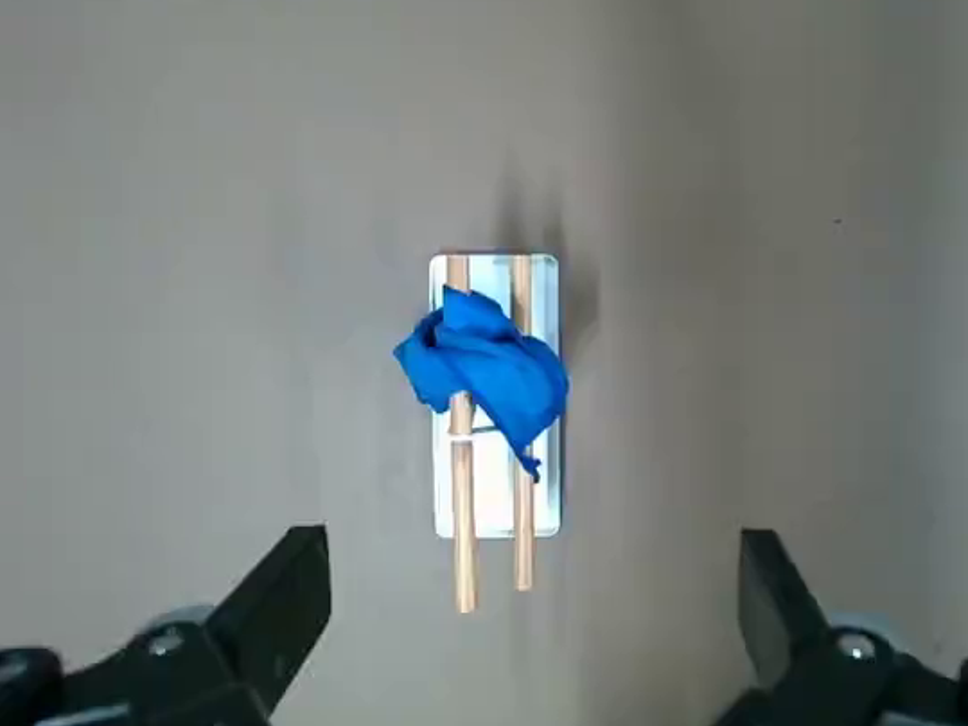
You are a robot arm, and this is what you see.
[INFO] required lateral move for the blue rag near 484,369: left
[INFO] the blue rag near 484,369 depth along approach from the jaw tips (cm): 28
